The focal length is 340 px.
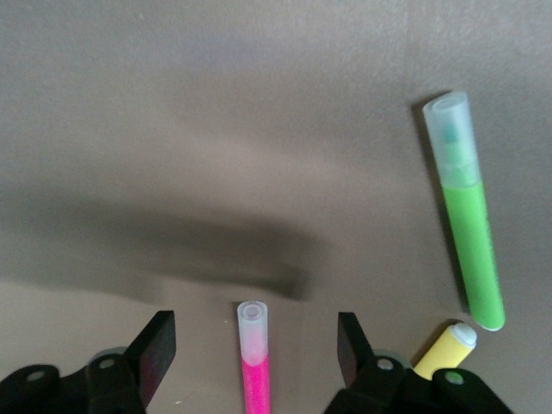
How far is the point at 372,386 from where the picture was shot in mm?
96

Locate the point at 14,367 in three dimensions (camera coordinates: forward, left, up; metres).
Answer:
(0.202, 0.157, -0.096)

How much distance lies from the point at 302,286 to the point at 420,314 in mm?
70

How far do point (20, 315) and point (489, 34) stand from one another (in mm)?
250

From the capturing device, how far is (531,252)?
165 mm

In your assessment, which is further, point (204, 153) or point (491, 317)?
point (491, 317)

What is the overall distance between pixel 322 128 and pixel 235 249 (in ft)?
0.23

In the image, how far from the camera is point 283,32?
11.6cm

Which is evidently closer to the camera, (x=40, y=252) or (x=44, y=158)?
(x=44, y=158)

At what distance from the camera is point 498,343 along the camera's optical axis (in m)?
0.20

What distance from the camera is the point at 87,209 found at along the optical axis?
0.15 meters

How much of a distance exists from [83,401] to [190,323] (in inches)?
3.38

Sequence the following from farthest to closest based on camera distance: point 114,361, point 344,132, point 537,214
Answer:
point 537,214 > point 344,132 > point 114,361

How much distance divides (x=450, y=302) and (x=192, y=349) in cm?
14.8

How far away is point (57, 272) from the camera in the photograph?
0.546 ft

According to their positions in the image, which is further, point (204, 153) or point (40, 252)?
point (40, 252)

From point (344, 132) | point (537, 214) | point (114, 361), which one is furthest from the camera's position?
point (537, 214)

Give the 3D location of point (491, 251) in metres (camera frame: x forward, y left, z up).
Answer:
(0.154, -0.099, -0.020)

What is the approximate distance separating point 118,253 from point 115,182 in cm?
3.8

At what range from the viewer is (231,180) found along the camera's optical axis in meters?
0.14

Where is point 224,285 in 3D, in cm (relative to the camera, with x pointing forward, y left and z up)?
(17.3, 2.6, -4.0)

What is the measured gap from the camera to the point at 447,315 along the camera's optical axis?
18.7 centimetres

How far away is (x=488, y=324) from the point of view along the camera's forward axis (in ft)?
0.57
